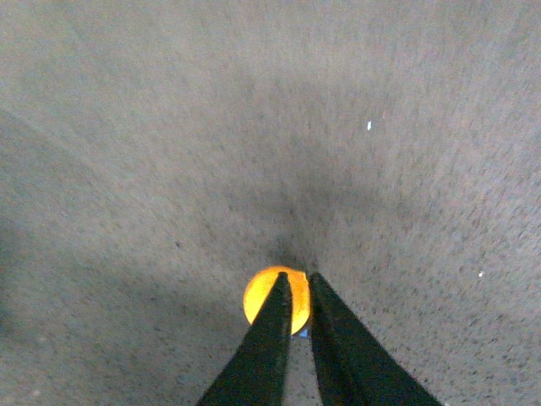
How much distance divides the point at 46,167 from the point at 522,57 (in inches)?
18.06

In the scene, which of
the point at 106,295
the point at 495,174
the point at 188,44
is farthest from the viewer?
the point at 188,44

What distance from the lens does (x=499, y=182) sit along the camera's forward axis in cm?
24.5

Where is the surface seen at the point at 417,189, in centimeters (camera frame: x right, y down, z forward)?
(11.2, -1.4, 25.6)

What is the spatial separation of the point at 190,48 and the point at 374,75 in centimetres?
20.4

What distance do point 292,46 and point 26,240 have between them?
32.1 centimetres

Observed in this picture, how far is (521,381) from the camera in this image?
7.79 inches

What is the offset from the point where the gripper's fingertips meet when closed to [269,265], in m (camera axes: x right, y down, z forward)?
(-0.009, 0.022, 0.159)

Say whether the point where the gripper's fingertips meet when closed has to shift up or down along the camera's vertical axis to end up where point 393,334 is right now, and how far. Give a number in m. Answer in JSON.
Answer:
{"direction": "down", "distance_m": 0.062}

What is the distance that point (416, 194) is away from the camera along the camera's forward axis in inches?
10.03

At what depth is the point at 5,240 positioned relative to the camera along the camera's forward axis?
0.324 m

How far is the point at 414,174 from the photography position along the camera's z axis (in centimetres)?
26.1

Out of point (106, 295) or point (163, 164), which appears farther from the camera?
point (163, 164)

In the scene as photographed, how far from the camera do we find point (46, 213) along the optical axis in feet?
1.070

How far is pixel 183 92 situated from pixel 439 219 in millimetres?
270

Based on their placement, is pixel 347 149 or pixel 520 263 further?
pixel 347 149

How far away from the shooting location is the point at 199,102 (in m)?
0.339

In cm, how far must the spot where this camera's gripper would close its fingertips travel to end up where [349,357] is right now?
3.5

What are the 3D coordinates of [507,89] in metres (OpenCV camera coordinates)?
(0.193, -0.096, 0.272)

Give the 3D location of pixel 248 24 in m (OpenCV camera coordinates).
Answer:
(-0.025, -0.201, 0.367)

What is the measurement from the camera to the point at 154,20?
406 millimetres

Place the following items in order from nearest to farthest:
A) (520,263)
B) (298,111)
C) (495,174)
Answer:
(520,263), (495,174), (298,111)

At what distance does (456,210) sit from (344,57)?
0.583 feet

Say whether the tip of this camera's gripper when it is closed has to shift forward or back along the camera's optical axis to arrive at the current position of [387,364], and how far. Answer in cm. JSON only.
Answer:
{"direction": "back", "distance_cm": 3.5}

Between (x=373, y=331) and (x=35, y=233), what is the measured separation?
0.315m

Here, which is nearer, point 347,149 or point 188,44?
point 347,149

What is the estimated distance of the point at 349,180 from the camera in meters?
0.271
